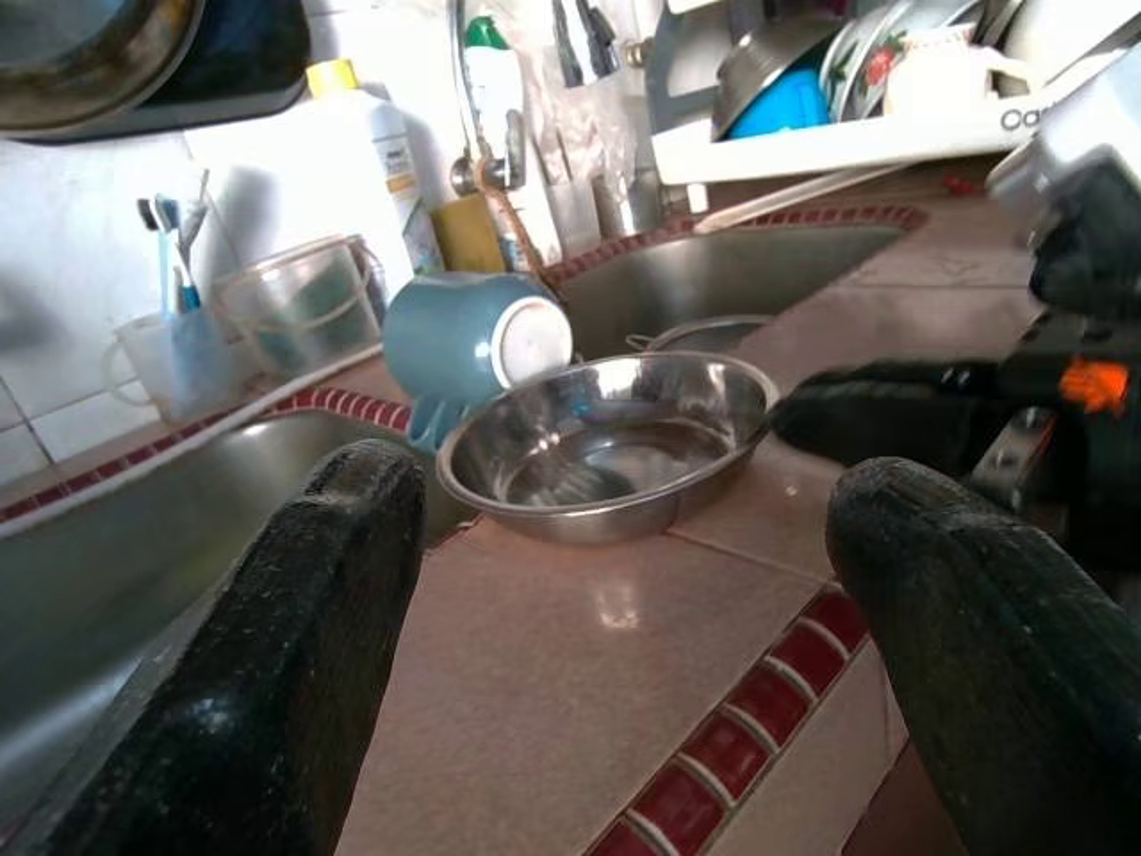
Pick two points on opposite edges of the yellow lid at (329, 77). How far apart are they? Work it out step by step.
Real size ≈ 3.8 cm
Endpoints: (309, 82), (354, 71)
Size in pixels = √((354 − 309)² + (82 − 71)²) = 46 px
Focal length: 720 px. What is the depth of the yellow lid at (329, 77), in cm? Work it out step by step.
Distance = focal length × real size ÷ size in pixels = 720 × 3.8 ÷ 46 = 59.5 cm
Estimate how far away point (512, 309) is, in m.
0.382
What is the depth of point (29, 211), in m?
0.519
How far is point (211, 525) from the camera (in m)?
0.545
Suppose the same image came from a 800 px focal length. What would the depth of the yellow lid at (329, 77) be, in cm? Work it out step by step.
Distance = focal length × real size ÷ size in pixels = 800 × 3.8 ÷ 46 = 66.1 cm
